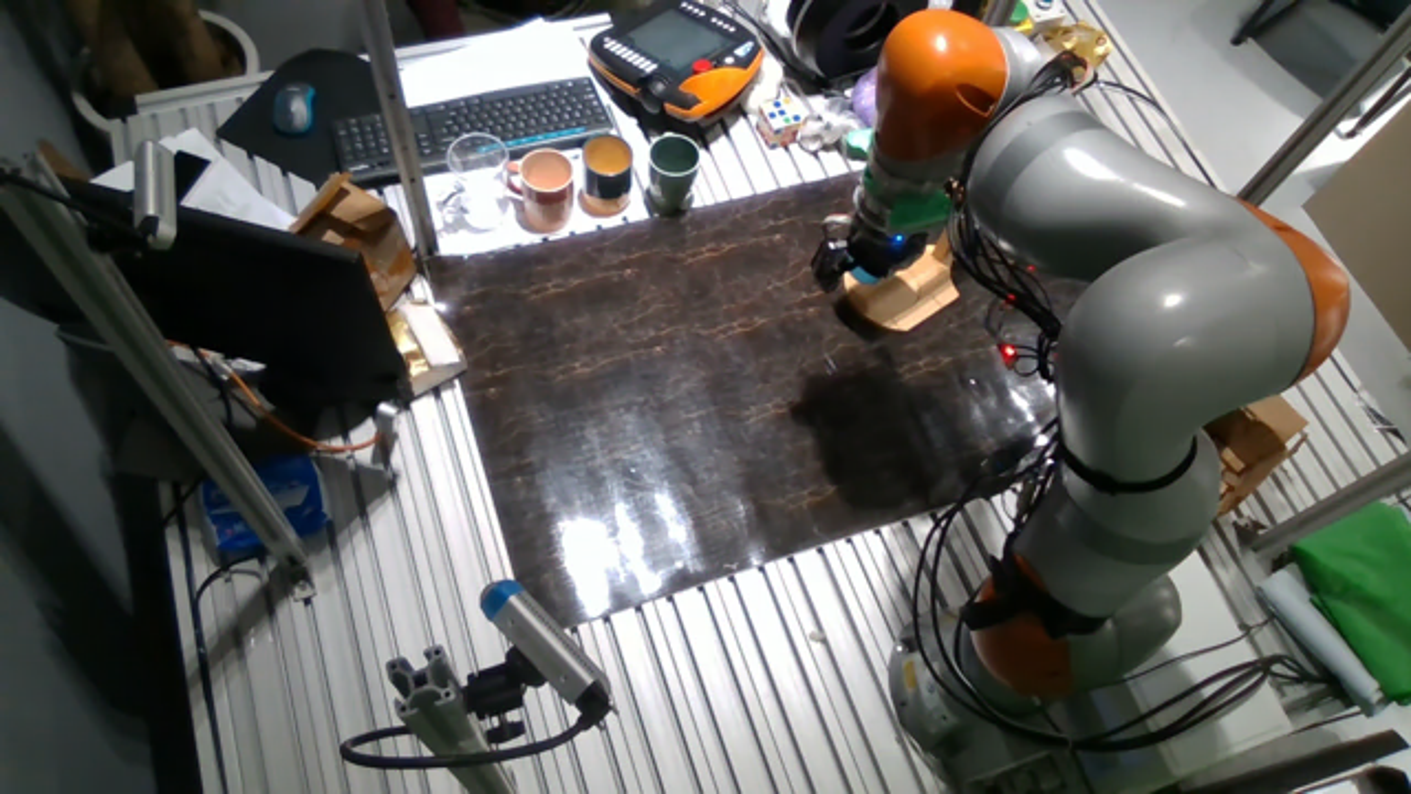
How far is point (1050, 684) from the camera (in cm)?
94.3
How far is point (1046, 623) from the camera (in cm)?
91.3
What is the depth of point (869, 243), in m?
1.209
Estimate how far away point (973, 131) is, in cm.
99.2
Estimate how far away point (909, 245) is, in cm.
130.5
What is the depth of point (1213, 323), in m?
0.686
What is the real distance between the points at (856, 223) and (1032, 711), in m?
0.583
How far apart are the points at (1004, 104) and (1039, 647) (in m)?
0.523
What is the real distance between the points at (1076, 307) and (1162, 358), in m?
0.077
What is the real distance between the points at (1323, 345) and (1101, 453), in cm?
16.8
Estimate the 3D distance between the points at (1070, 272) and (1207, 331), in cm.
18.1
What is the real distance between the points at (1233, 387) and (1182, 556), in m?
0.209
